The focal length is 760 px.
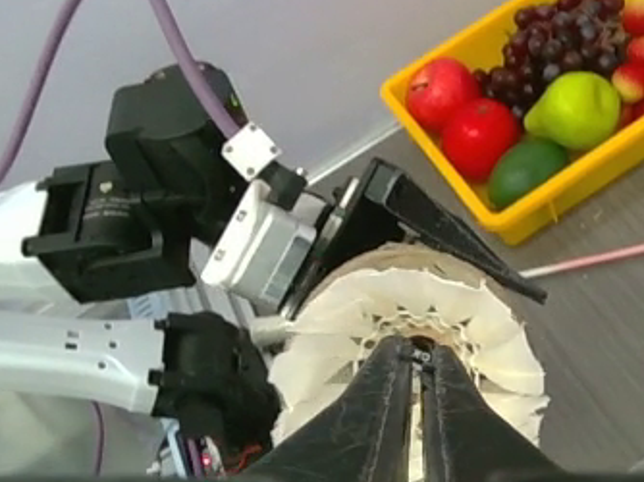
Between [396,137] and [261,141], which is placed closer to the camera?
[261,141]

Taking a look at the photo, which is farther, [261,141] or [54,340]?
[54,340]

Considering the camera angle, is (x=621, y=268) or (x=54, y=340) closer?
(x=54, y=340)

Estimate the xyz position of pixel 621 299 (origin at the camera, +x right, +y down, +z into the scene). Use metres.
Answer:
(0.259, 0.051, 0.624)

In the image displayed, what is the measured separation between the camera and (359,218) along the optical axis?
383mm

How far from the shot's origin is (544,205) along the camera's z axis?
67.1 cm

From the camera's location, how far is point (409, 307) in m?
0.19

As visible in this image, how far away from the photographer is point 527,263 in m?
0.69

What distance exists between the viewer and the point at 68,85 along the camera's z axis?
788mm

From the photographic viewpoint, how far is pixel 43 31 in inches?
29.29

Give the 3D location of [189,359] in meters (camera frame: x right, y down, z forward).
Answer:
(-0.102, 0.094, 0.612)

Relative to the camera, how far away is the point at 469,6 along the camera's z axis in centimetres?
87.3

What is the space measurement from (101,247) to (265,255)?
146 mm

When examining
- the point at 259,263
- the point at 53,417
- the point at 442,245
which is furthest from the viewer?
the point at 53,417

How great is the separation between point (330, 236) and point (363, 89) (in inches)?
21.95

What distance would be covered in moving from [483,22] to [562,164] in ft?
0.69

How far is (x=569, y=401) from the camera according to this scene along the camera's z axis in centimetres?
59.6

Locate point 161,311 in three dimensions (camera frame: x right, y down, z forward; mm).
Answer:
(-171, 77, 843)

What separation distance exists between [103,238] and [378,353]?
0.34 m

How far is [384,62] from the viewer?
0.89 meters

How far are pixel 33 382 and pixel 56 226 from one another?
17.8 cm

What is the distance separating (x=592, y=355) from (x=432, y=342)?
18.53 inches

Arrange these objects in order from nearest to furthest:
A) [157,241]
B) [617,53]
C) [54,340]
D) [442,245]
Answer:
[442,245] < [157,241] < [54,340] < [617,53]
